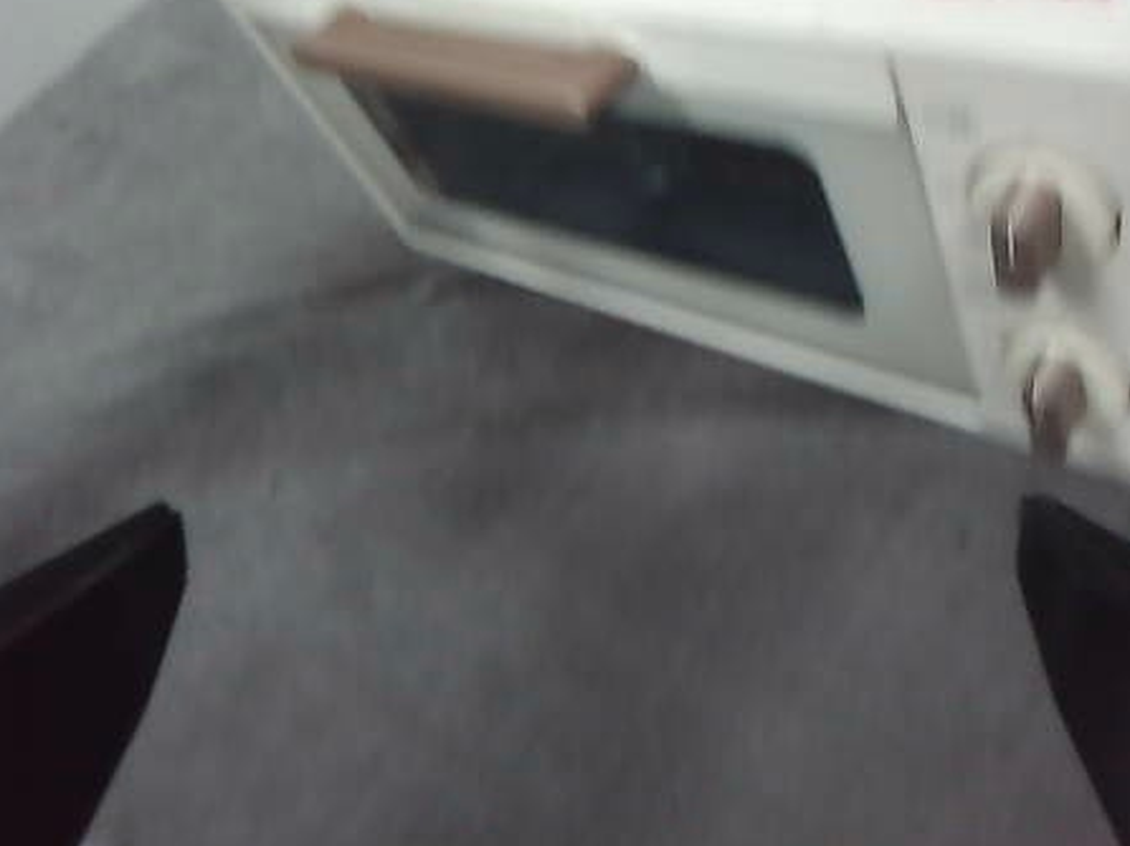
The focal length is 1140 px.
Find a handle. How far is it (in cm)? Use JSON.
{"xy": [561, 87], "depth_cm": 32.2}
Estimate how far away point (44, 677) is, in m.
0.096
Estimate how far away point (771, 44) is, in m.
0.292
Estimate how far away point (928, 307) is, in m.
0.350
